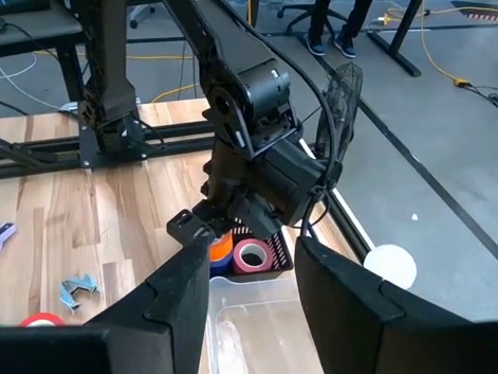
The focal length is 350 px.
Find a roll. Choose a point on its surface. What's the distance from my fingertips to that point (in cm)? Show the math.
Where the fingertips would meet: at (258, 248), depth: about 10.9 cm
Roll: at (254, 257), depth: about 54.2 cm
Forward = object depth - fingertip depth = 54.2 - 10.9 = 43.3 cm
Right of the fingertips: about 3.5 cm
Down from the fingertips: about 8.9 cm
Distance = sqrt(forward^2 + right^2 + down^2) = sqrt(43.3^2 + 3.5^2 + 8.9^2) = 44.3 cm
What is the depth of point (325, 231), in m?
0.61
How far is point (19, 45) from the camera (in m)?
0.88
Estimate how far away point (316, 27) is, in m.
2.85
